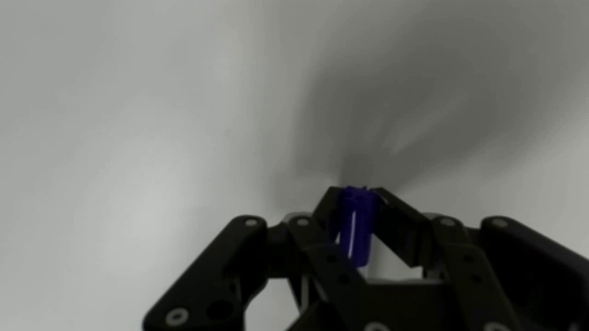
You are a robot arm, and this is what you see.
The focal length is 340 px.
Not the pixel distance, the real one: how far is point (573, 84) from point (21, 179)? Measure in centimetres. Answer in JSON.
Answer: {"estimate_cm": 28.2}
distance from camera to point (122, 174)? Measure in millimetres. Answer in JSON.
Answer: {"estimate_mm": 179}
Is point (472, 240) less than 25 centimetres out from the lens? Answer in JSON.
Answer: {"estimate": true}
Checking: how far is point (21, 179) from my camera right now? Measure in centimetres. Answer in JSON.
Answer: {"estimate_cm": 18.0}
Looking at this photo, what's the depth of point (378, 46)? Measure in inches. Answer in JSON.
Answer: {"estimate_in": 6.0}
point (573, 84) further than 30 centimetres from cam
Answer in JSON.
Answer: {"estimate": false}
